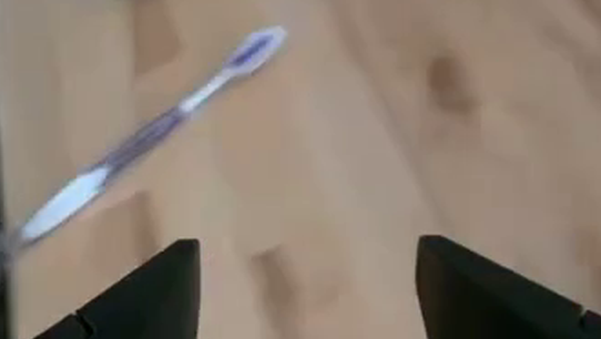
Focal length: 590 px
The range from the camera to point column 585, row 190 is 234mm.
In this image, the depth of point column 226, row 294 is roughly 267mm.
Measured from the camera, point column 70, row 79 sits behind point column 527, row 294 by 265mm.
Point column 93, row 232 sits 303mm from the camera.
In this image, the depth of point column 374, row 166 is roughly 265mm.
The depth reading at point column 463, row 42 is 272mm.
